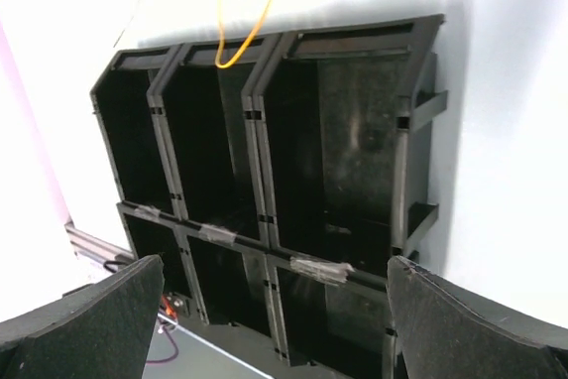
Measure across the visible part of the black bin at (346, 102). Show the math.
True size ≈ 17.9 cm
Edges: (344, 28), (356, 272)
Size in pixels = √((356 - 344)² + (272 - 28)²) = 244 px
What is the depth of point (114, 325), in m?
0.10
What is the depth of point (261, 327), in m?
0.49
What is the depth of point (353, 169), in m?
0.35
